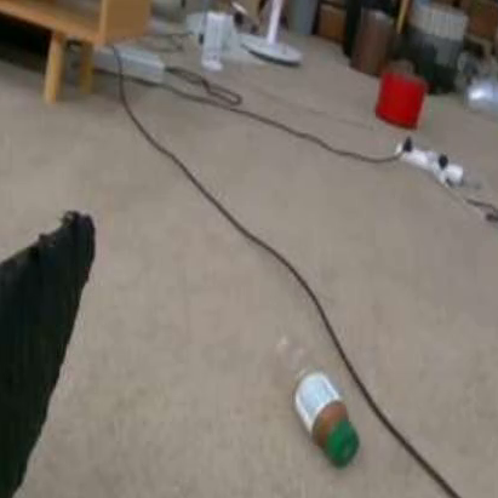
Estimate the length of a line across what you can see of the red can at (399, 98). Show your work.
True span ≈ 16.4 cm
Opposite edges: (380, 93), (422, 105)
Span in the image = sqrt((422 - 380)^2 + (105 - 93)^2) = 44 px
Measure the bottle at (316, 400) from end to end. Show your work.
True span ≈ 16.7 cm
Opposite edges: (282, 338), (350, 462)
Span in the image = sqrt((350 - 282)^2 + (462 - 338)^2) = 141 px
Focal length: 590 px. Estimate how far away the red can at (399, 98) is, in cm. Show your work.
Distance = focal length * true span / span in the image = 590 * 16.4 / 44 = 219.9 cm
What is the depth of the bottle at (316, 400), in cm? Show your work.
Distance = focal length * true span / span in the image = 590 * 16.7 / 141 = 69.9 cm
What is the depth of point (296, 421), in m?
0.719
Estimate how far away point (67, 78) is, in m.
1.618
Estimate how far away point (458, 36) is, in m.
3.206
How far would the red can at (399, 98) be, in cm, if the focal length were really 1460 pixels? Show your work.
Distance = focal length * true span / span in the image = 1460 * 16.4 / 44 = 544.2 cm
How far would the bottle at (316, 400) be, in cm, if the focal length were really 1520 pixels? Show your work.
Distance = focal length * true span / span in the image = 1520 * 16.7 / 141 = 180.0 cm
